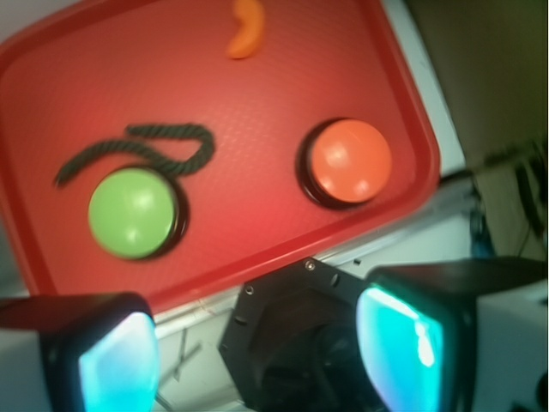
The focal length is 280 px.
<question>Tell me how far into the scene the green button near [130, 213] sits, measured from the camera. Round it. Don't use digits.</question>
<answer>twenty-two centimetres</answer>
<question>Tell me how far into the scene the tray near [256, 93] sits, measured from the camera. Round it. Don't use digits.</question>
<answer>twenty-seven centimetres</answer>
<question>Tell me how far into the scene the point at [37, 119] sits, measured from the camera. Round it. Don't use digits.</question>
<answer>twenty-six centimetres</answer>
